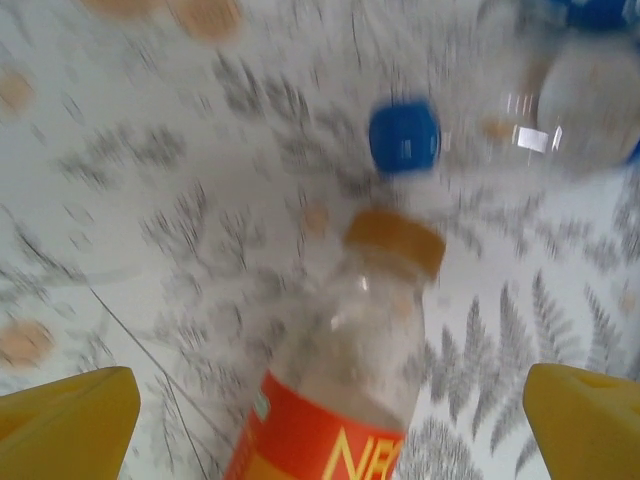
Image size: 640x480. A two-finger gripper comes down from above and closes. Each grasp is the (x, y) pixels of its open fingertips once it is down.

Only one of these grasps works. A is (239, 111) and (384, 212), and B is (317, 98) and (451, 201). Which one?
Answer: B

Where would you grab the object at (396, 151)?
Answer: [[350, 101], [422, 199]]

